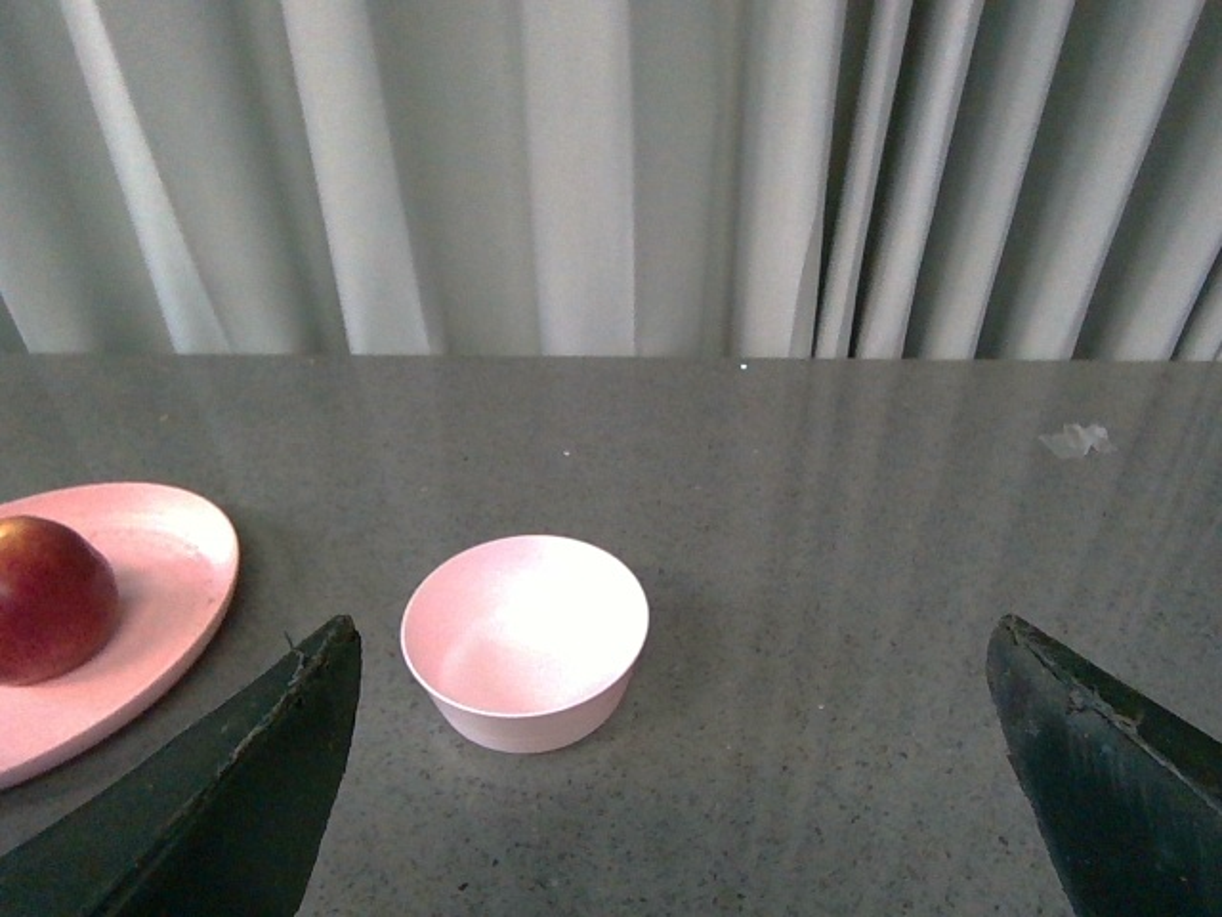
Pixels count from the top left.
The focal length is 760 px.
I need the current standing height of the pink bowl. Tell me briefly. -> It's 41 mm tall.
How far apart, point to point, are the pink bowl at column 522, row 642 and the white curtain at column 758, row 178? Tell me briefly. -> I get 428 mm.
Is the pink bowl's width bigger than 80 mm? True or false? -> true
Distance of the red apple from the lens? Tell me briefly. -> 377 mm.
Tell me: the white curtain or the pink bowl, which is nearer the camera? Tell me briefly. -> The pink bowl is closest.
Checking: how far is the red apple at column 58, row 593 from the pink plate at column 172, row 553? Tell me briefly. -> It comes to 96 mm.
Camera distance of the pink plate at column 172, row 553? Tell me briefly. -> Looks like 473 mm.
